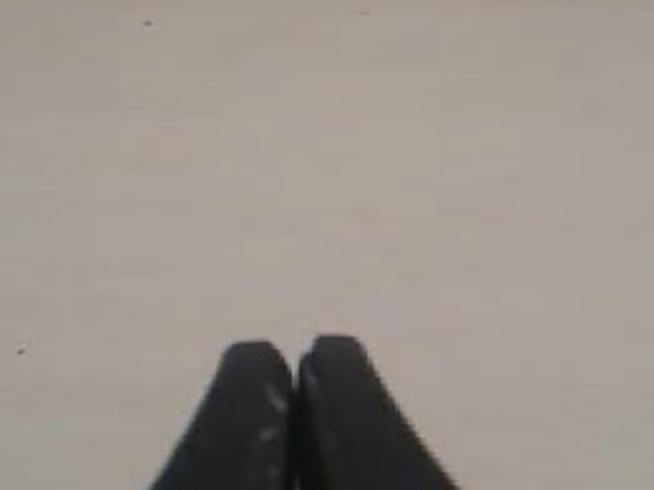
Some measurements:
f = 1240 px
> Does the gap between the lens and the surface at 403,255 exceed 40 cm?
yes
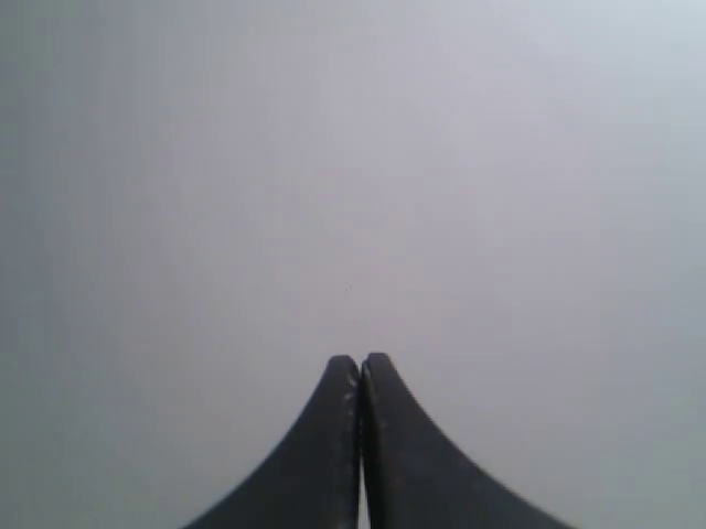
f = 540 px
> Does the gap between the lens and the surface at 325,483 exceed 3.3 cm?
yes
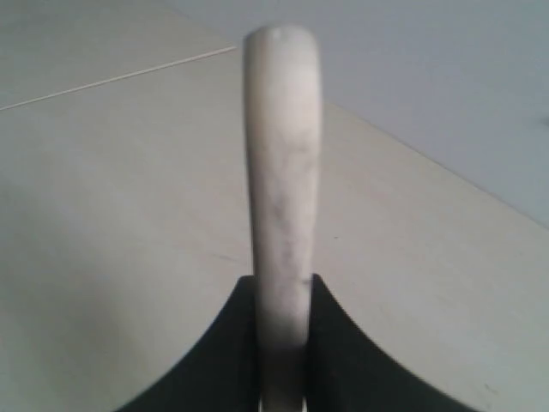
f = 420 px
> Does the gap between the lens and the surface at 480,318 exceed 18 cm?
yes
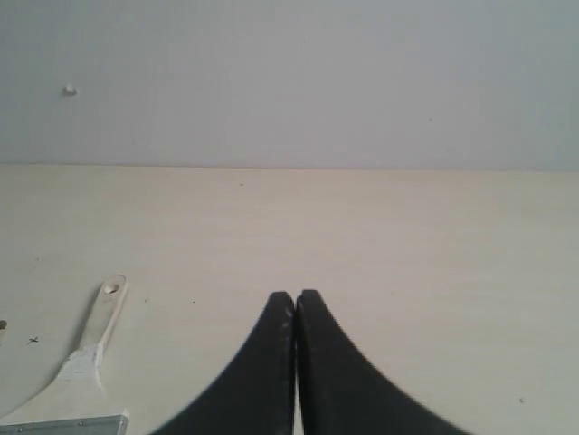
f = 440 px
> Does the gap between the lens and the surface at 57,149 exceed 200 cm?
no
